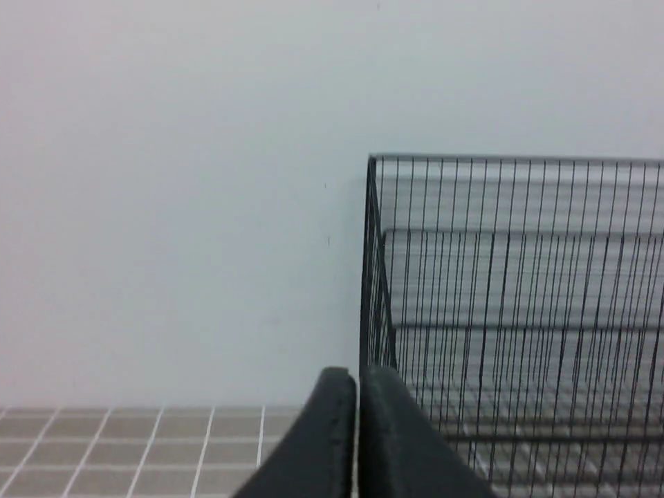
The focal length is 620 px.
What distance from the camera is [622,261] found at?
0.581 metres

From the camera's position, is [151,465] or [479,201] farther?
[479,201]

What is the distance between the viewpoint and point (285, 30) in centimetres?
49.5

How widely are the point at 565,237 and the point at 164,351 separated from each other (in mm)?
383

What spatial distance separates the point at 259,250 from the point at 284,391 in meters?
0.145

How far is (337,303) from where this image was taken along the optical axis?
0.574m

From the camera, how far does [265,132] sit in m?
0.519

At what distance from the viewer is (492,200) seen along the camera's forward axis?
1.827 ft

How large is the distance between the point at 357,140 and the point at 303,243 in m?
0.101

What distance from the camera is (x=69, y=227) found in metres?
0.525

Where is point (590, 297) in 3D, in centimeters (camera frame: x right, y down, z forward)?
(24.6, 4.6, 58.9)

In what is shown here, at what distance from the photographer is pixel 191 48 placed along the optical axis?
0.492m

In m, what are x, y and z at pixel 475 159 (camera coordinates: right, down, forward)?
(0.125, -0.078, 0.542)

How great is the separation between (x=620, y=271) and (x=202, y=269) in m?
0.387

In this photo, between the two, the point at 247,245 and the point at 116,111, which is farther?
the point at 247,245

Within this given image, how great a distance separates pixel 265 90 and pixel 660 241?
387mm

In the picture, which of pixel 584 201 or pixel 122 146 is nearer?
pixel 122 146

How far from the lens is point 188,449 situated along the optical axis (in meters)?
0.532

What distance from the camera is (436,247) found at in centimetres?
56.5

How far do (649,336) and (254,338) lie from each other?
1.252ft

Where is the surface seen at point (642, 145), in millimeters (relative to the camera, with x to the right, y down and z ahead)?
(276, -92, 553)
